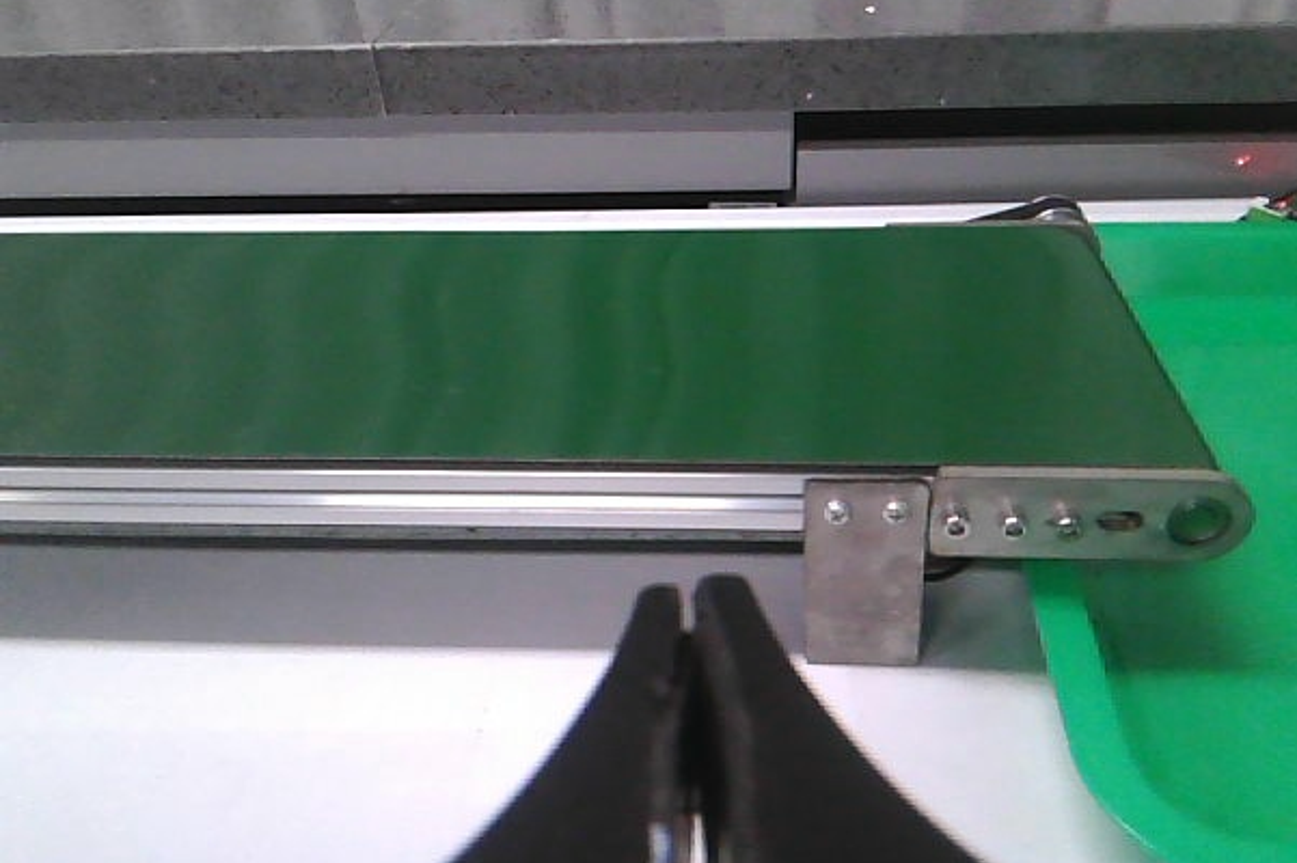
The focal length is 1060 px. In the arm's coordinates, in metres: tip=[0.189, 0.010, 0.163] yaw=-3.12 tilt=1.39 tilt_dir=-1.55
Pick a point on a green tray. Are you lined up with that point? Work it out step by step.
Green tray: pixel (1220, 680)
Going straight down, the gripper lands: below the picture
Error right in the picture: about 0.144 m
Error up in the picture: about 0.131 m
Picture right, in the arm's axes = (cos(yaw), sin(yaw)) = (cos(-3.12), sin(-3.12)) = (-1.000, -0.022)
Picture up, in the arm's axes = (-sin(yaw), cos(yaw)) = (0.022, -1.000)
Move = error right * picture right + error up * picture up = 0.144 * (-1.000, -0.022) + 0.131 * (0.022, -1.000) = (-0.141, -0.134) m
Goal = tip + move = (0.189, 0.010) + (-0.141, -0.134) = (0.048, -0.124) m
Length of the move = sqrt((-0.141)^2 + (-0.134)^2) = 0.195 m
Lined up (within 0.02 m)? 0.195 >= 0.02, so no
